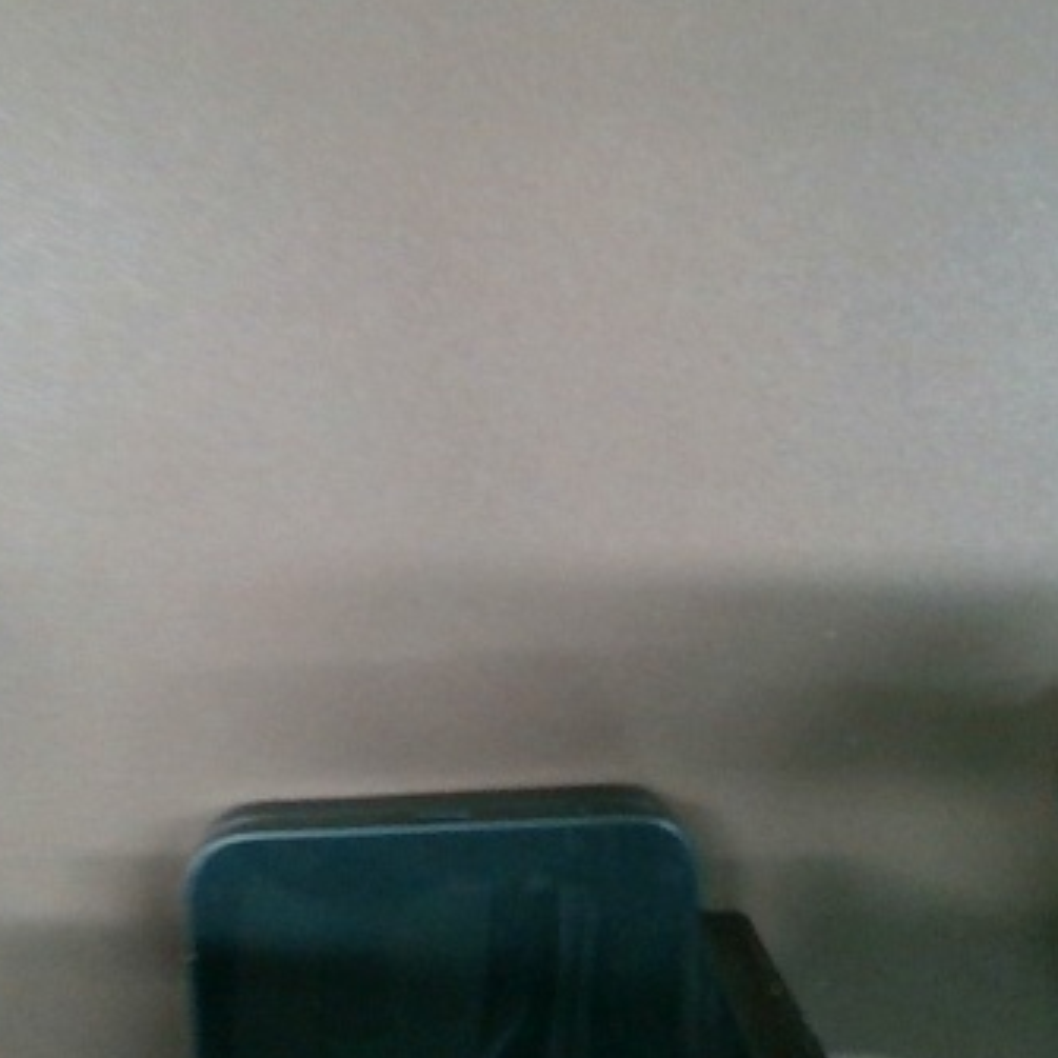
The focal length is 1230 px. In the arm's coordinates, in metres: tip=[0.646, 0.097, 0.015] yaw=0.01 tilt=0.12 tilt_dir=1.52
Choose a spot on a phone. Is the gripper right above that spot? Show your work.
Phone: pixel (440, 996)
Where the gripper would land: (337, 918)
Offset right in the image ≈ 0.014 m
Offset up in the image ≈ -0.011 m
Image right, in the arm's axes = (cos(yaw), sin(yaw)) = (cos(0.01), sin(0.01)) = (1.000, 0.010)
Image up, in the arm's axes = (-sin(yaw), cos(yaw)) = (-0.010, 1.000)
Move = offset right × image right + offset up × image up = 0.014 × (1.000, 0.010) + (-0.011) × (-0.010, 1.000) = (0.014, -0.011) m
Goal = tip + move = (0.646, 0.097) + (0.014, -0.011) = (0.660, 0.086) m
Distance to move = √(0.014² + (-0.011)²) = 0.018 m
Lined up (within 0.02 m)? 0.018 < 0.02, so yes
